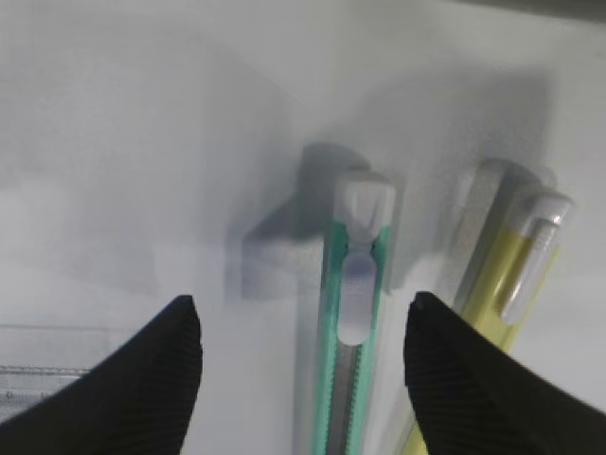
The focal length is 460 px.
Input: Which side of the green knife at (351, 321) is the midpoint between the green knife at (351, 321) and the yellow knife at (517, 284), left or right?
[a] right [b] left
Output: [a]
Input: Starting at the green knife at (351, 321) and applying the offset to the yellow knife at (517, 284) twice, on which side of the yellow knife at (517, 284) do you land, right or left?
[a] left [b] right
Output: [b]
